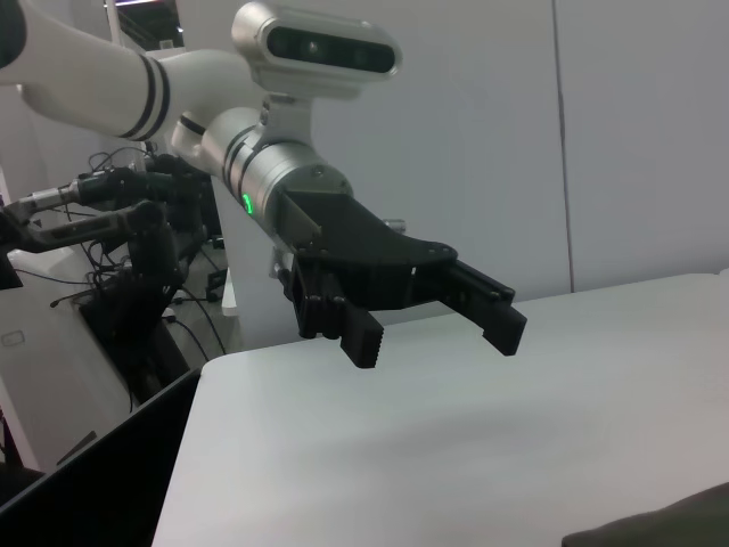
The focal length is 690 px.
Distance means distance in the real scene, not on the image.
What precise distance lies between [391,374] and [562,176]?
1.104 ft

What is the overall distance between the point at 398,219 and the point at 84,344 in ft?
4.17

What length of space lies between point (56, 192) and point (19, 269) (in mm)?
294

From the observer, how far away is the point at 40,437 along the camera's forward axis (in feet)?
5.82

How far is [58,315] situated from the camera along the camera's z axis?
1739 mm

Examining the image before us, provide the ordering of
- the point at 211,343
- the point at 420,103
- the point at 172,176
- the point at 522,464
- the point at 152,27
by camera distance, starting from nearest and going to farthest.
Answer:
the point at 522,464, the point at 420,103, the point at 172,176, the point at 211,343, the point at 152,27

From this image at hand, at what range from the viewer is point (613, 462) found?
1.477ft

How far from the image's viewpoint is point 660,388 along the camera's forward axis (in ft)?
1.79

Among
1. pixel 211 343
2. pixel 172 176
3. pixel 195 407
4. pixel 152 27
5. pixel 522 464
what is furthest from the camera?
pixel 152 27

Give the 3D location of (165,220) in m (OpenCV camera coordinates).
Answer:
(-0.462, -0.127, 1.559)

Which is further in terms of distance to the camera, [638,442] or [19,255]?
[19,255]

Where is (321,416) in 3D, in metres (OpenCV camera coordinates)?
(-0.042, 0.118, 0.581)

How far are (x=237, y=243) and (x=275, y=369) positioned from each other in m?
0.17

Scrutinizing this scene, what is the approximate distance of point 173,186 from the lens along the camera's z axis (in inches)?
61.31

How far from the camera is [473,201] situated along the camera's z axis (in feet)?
2.66

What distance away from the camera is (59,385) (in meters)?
1.77

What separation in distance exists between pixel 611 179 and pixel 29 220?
122.0 cm

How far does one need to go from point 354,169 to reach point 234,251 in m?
0.17

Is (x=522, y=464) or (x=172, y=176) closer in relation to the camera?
(x=522, y=464)

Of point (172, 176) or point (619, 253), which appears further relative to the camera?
point (172, 176)

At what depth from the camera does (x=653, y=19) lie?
0.78m

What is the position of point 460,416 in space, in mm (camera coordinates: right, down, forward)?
(71, 110, 544)

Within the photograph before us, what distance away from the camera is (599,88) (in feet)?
2.60
